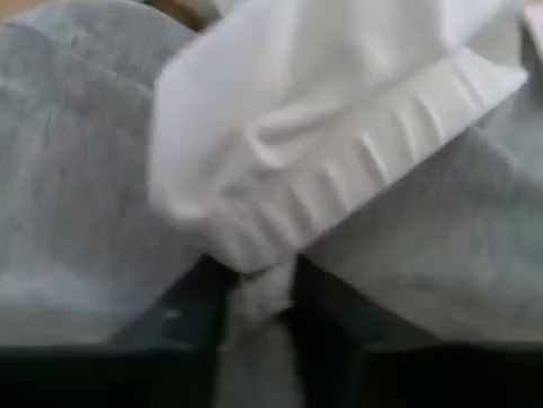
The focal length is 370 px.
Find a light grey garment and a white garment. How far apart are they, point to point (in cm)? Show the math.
Light grey garment: at (39, 254), depth: about 10.5 cm
White garment: at (322, 90), depth: about 10.0 cm
Difference across the image: about 9.2 cm
Depth difference = 10.5 - 10.0 = 0.5 cm
Straight-line distance = sqrt(difference across the image^2 + depth difference^2) = sqrt(9.2^2 + 0.5^2) = 9.2 cm
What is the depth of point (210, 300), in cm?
7.4
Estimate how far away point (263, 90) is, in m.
0.10
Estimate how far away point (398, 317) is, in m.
0.07
